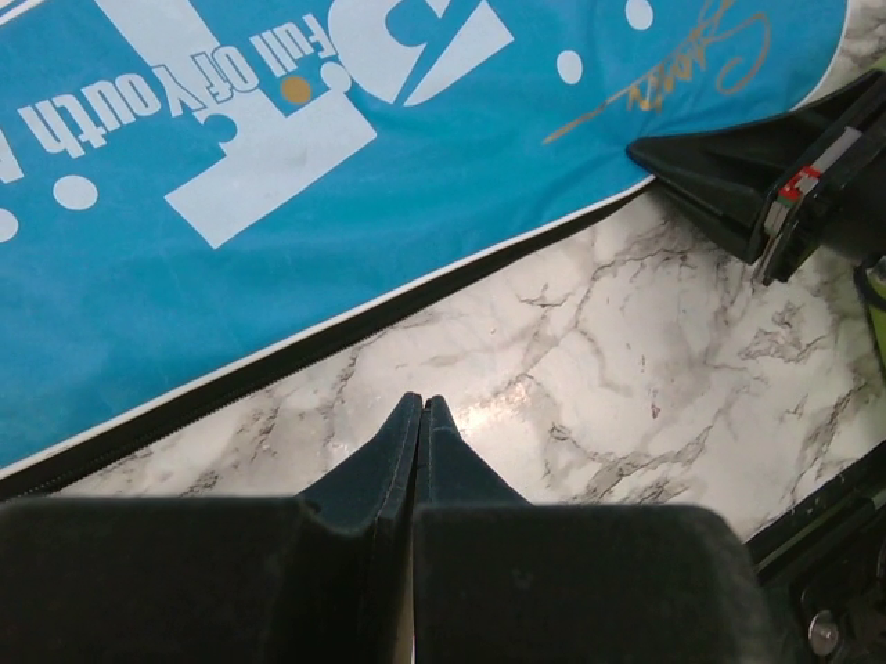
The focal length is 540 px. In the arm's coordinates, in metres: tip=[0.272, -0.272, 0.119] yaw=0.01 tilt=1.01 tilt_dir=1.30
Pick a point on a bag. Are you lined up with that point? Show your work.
Bag: pixel (346, 166)
Spot straight below the gripper: (337, 396)
Error right in the picture: about -0.004 m
Error up in the picture: about 0.095 m
Picture right, in the arm's axes = (cos(yaw), sin(yaw)) = (cos(0.01), sin(0.01)) = (1.000, 0.010)
Picture up, in the arm's axes = (-sin(yaw), cos(yaw)) = (-0.010, 1.000)
Move = error right * picture right + error up * picture up = -0.004 * (1.000, 0.010) + 0.095 * (-0.010, 1.000) = (-0.005, 0.095) m
Target = tip + move = (0.272, -0.272) + (-0.005, 0.095) = (0.267, -0.177) m
Length of the move = sqrt((-0.005)^2 + 0.095^2) = 0.095 m
Lined up (within 0.02 m)? 0.095 >= 0.02, so no
